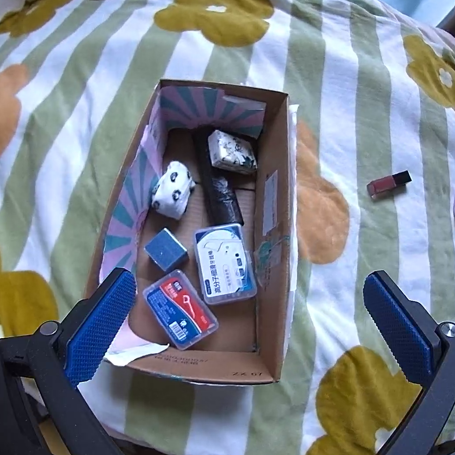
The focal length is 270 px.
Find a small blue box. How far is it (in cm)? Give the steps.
Location: (168, 254)
Opposite edges: (153, 237), (179, 265)
Size in pixels = sqrt((179 - 153)^2 + (265 - 237)^2) = 38 px
Physical size ≈ 4.2 cm
Distance = focal length * physical size / size in pixels = 270 * 4.2 / 38 = 29.8 cm
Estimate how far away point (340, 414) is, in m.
0.245
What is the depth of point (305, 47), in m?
0.454
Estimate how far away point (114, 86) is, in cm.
39.5
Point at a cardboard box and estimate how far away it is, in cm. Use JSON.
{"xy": [246, 349], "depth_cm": 27.6}
